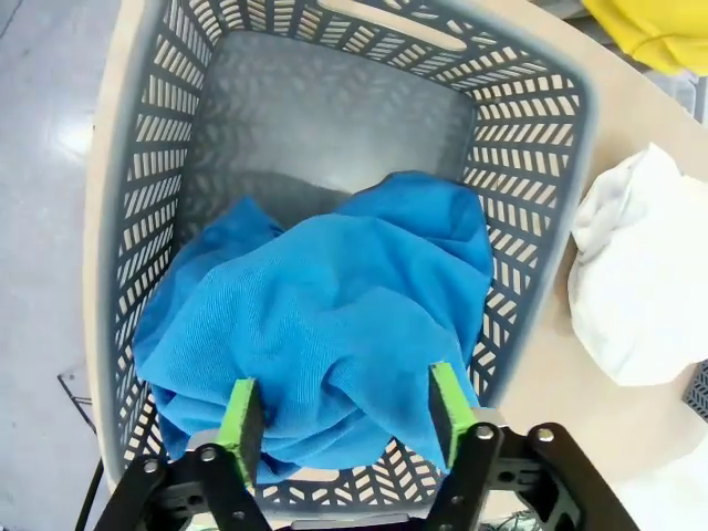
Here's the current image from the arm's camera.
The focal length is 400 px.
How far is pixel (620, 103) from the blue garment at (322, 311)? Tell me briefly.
The direct distance between pixel (620, 103) and the blue garment at (322, 311) works out to 369mm.

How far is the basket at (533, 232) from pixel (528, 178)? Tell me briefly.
The direct distance between the basket at (533, 232) and pixel (528, 178) works out to 35mm.

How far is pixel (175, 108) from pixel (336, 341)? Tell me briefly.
The direct distance between pixel (175, 108) and pixel (336, 341) works out to 158mm.

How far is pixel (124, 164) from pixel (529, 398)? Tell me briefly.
The direct distance between pixel (124, 164) and pixel (529, 398) works out to 434mm.

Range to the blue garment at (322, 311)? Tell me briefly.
The blue garment at (322, 311) appears at a camera distance of 146mm.

